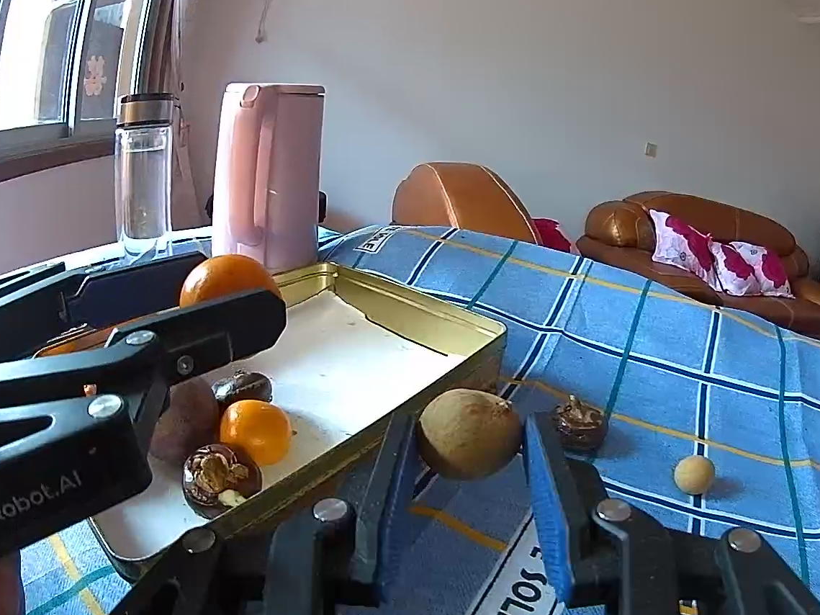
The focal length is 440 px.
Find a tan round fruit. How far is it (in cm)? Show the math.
Position in the image: (469, 435)
Opposite edges: (464, 481), (474, 389)
Size in the image = √((474 - 464)² + (481 - 389)²) = 93 px
Physical size ≈ 2.5 cm
Distance from the camera = focal length · physical size / size in the image = 440 · 2.5 / 93 = 11.8 cm
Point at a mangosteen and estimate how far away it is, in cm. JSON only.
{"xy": [579, 424], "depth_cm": 27.3}
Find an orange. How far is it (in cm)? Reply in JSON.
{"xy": [228, 280], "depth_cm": 12.2}
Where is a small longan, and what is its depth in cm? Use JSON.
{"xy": [694, 474], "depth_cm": 23.4}
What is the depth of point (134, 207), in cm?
34.2
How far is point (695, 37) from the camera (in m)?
2.378
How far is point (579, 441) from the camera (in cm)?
26.9
